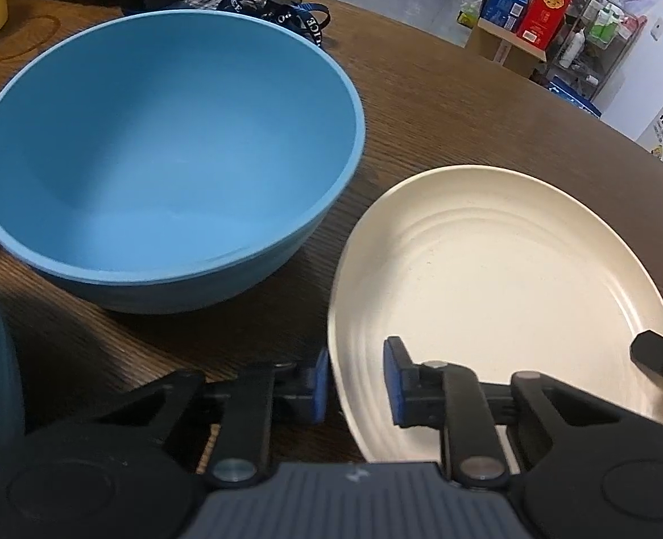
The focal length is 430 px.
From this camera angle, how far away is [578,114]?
348mm

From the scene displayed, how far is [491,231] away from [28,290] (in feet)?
0.791

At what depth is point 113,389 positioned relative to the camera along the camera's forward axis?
153mm

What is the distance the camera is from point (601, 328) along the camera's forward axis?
0.659ft

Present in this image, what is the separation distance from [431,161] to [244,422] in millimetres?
223

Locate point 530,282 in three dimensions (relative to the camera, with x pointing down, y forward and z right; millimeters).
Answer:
(8, 211, 106)

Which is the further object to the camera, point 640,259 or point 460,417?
point 640,259

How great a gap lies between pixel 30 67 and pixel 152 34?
6.4 cm

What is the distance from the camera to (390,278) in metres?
0.194

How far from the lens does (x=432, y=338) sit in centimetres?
18.4

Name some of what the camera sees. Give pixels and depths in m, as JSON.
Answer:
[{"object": "blue lanyard", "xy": [277, 8], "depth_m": 0.284}, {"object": "cream plate", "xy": [504, 283], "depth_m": 0.207}, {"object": "large blue bowl", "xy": [163, 147], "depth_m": 0.205}]

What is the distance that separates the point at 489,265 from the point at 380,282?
0.209ft

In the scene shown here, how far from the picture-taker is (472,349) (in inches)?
7.29

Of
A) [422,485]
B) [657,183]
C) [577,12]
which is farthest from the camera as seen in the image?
[577,12]

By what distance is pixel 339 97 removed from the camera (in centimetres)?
16.1

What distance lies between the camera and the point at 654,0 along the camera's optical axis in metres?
1.086

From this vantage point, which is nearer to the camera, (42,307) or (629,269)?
(42,307)

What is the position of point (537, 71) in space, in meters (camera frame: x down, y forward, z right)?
(-0.845, 1.526, 0.876)
